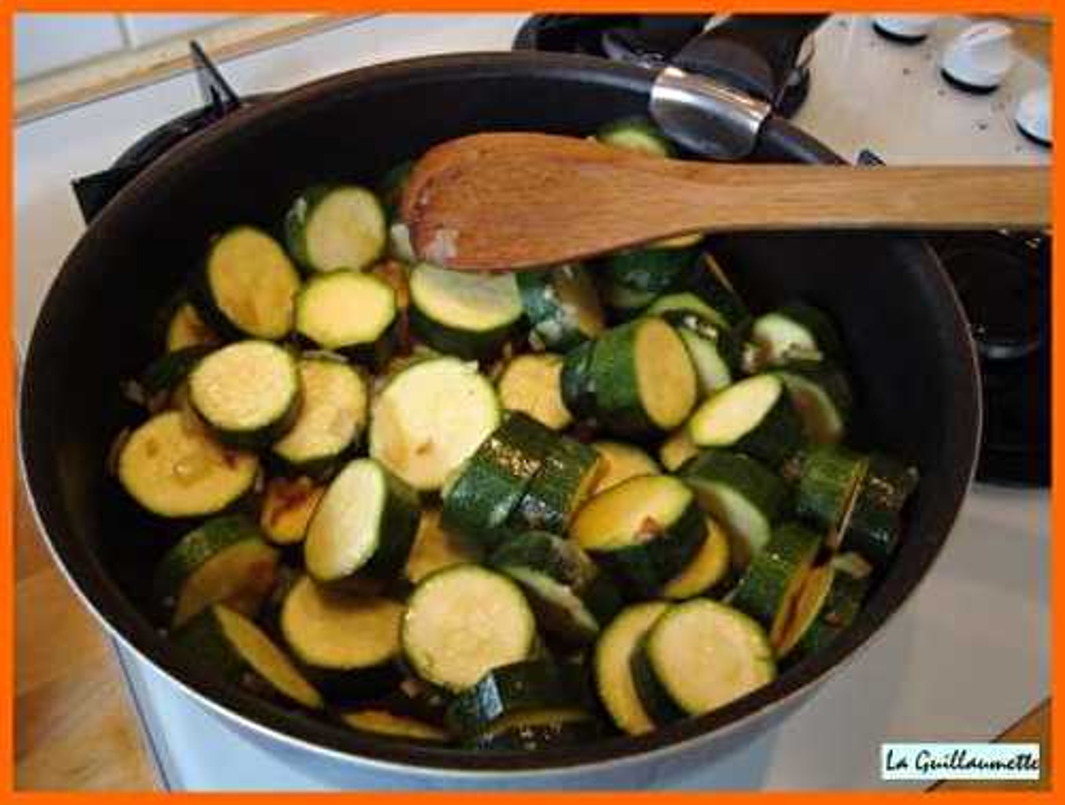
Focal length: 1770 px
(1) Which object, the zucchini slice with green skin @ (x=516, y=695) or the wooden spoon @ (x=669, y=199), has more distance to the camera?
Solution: wooden spoon
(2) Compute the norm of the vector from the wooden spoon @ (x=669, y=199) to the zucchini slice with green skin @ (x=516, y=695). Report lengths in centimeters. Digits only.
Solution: 15.7
